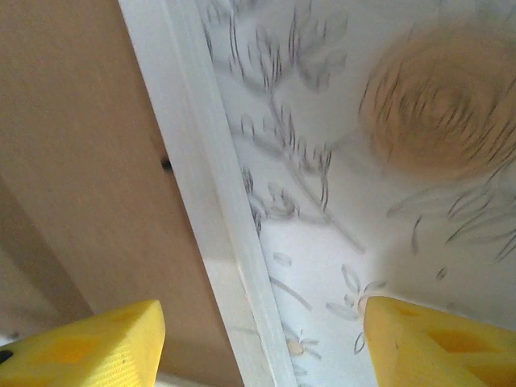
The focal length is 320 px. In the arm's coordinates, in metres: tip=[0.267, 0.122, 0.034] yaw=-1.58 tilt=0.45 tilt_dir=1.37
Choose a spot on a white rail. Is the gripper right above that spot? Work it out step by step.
White rail: pixel (201, 201)
Going straight down, the gripper lands at: (291, 270)
Offset right in the picture ≈ -0.026 m
Offset up in the picture ≈ 0.029 m
Picture right, in the arm's axes = (cos(yaw), sin(yaw)) = (cos(-1.58), sin(-1.58)) = (-0.009, -1.000)
Picture up, in the arm's axes = (-sin(yaw), cos(yaw)) = (1.000, -0.009)
Move = offset right × picture right + offset up × picture up = -0.026 × (-0.009, -1.000) + 0.029 × (1.000, -0.009) = (0.029, 0.026) m
New position = tip + move = (0.267, 0.122) + (0.029, 0.026) = (0.296, 0.148) m
Length of the move = √(0.029² + 0.026²) = 0.039 m
Lined up (within 0.02 m)? 0.039 ≥ 0.02, so no
